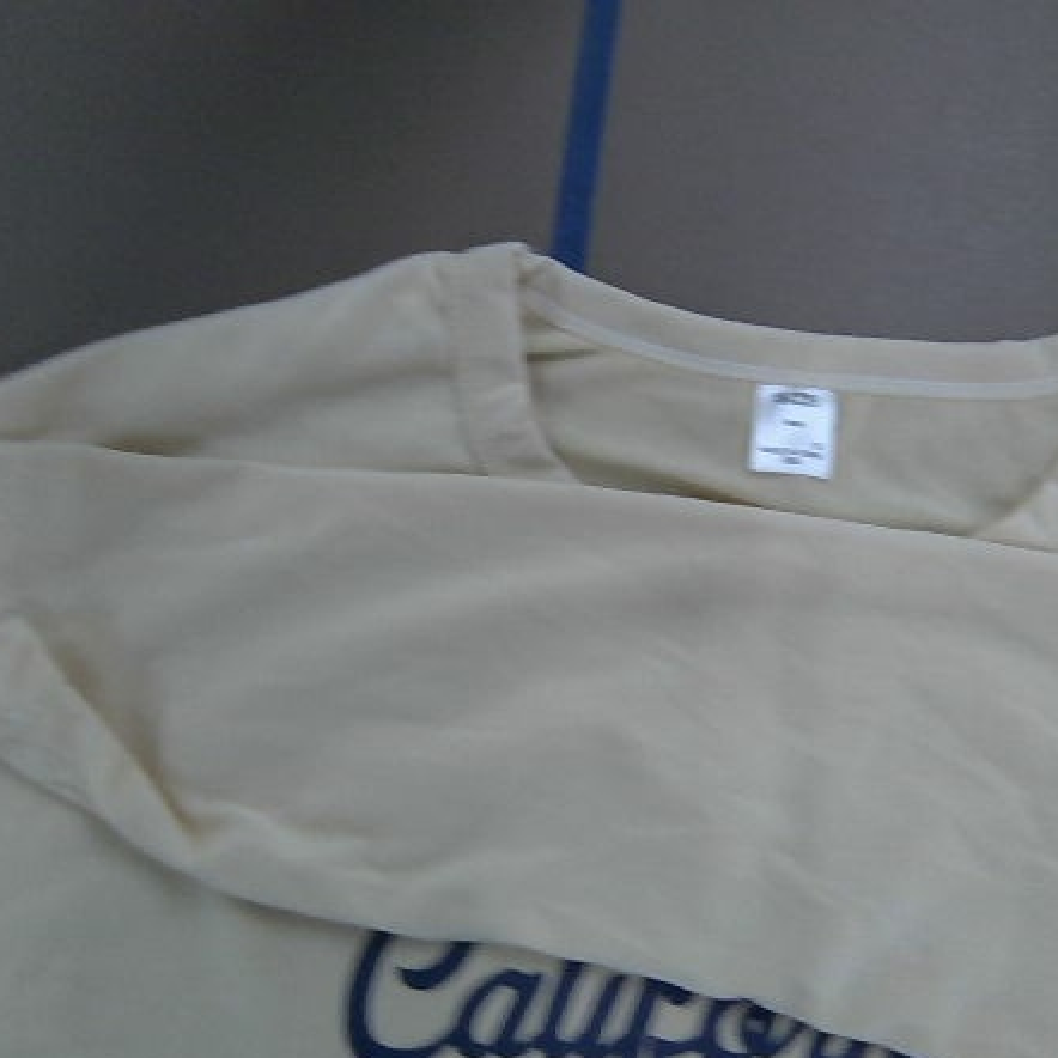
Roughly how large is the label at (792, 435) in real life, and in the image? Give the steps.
Physical size ≈ 2.3 cm
Edges: (789, 472), (798, 388)
Size in pixels = √((798 − 789)² + (472 − 388)²) = 84 px
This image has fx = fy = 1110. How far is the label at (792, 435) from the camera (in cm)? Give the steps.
Distance = focal length × physical size ÷ size in pixels = 1110 × 2.3 ÷ 84 = 30.4 cm
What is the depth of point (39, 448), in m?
0.289
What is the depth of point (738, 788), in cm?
27.2
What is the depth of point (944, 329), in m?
0.300
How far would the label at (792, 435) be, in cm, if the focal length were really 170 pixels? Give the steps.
Distance = focal length × physical size ÷ size in pixels = 170 × 2.3 ÷ 84 = 4.7 cm
